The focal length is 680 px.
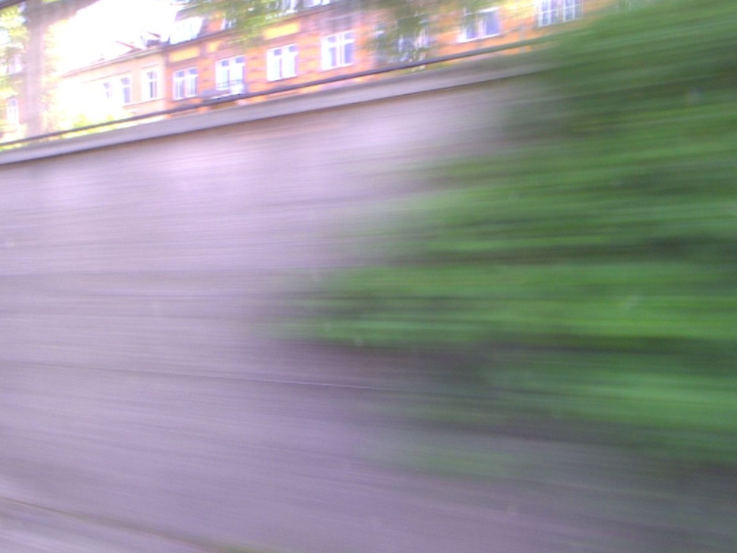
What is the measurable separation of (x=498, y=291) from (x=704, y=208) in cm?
65

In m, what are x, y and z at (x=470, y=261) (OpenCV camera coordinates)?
(0.37, -0.05, 2.69)

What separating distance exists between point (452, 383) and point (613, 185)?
93 cm

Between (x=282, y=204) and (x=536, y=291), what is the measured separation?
4.27 ft

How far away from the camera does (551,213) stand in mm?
2482

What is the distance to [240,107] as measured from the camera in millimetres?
3308

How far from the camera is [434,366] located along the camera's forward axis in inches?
110

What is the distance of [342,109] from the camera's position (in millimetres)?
3135

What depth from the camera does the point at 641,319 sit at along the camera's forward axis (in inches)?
91.7

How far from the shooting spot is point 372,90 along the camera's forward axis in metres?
3.04

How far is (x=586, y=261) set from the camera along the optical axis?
2469 mm

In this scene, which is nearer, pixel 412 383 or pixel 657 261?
pixel 657 261

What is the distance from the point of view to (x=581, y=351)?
2.42 meters

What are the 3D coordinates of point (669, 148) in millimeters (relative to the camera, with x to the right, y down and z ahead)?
(883, -365, 2244)

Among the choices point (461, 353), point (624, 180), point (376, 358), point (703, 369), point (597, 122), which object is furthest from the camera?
point (376, 358)

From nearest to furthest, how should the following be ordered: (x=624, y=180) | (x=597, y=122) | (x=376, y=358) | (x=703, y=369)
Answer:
(x=703, y=369) < (x=624, y=180) < (x=597, y=122) < (x=376, y=358)

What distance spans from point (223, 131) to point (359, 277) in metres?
1.06

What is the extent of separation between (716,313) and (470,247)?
0.80m

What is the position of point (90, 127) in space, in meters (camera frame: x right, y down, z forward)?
(-1.56, -0.81, 3.69)

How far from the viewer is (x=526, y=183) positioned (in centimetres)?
254

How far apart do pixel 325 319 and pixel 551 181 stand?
964mm

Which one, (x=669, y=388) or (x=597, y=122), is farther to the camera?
(x=597, y=122)

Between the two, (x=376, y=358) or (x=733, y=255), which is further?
(x=376, y=358)
